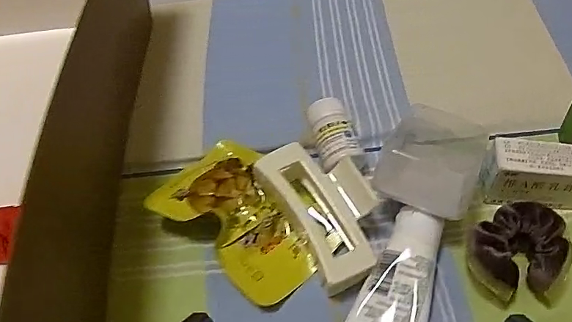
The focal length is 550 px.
Going by the photo, to move the yellow snack packet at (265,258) to where the dark scrunchie is, would you go right or left?
Answer: right
So the gripper opens to 2 centimetres. Is the dark scrunchie too wide for it? True or false?
Answer: True.
